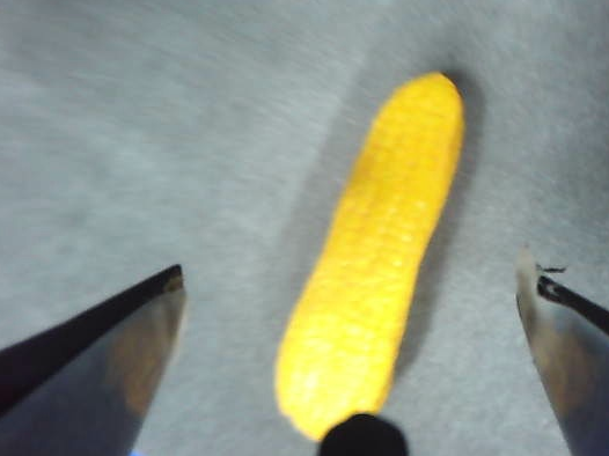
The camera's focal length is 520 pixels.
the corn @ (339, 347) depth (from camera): 7 in.
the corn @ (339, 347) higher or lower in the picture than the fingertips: Lower.
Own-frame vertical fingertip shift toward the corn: Down.
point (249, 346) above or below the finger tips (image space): Below.
